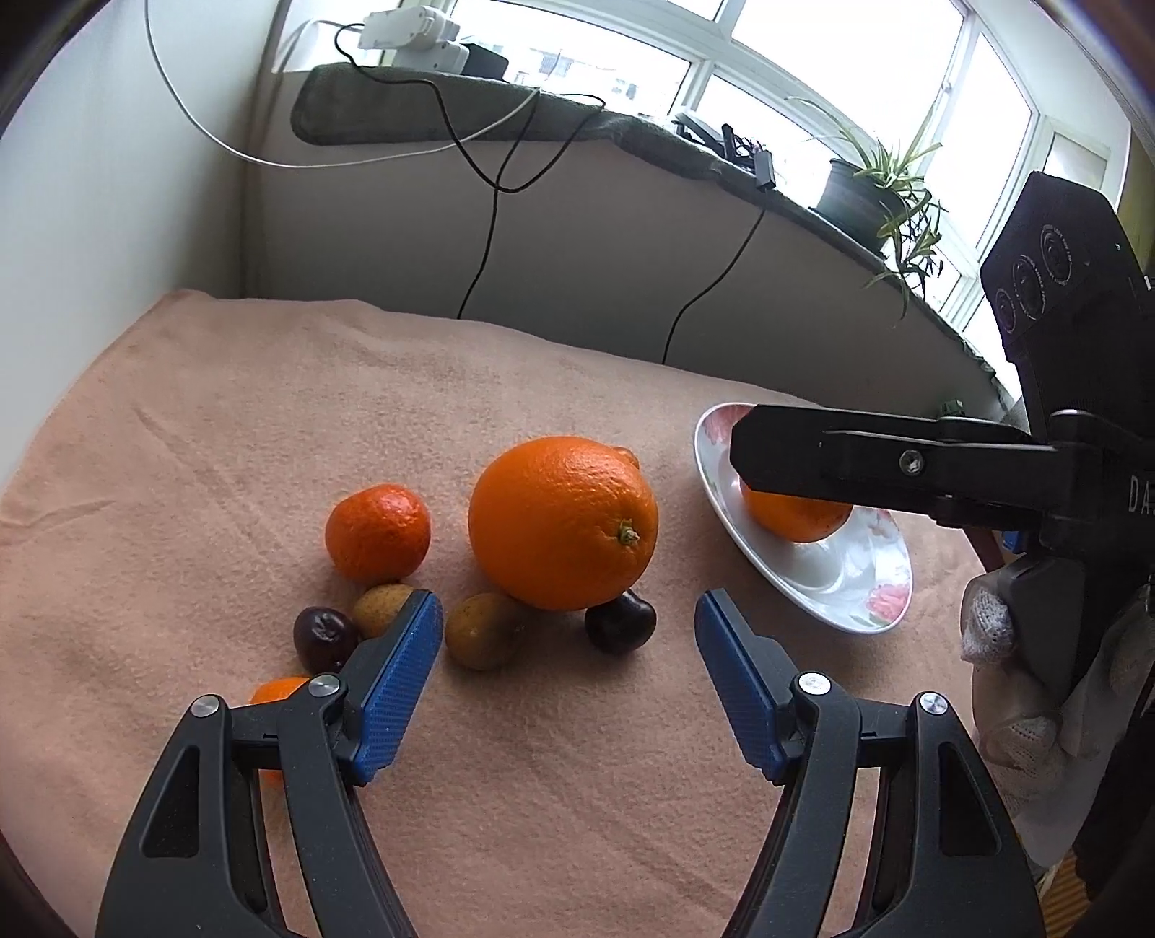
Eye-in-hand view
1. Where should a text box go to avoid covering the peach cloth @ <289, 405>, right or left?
right
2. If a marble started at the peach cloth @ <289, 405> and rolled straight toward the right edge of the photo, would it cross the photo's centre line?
yes
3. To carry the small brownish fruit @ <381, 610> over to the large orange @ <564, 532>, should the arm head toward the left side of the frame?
no
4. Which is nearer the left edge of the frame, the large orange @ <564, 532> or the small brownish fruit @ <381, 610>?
the small brownish fruit
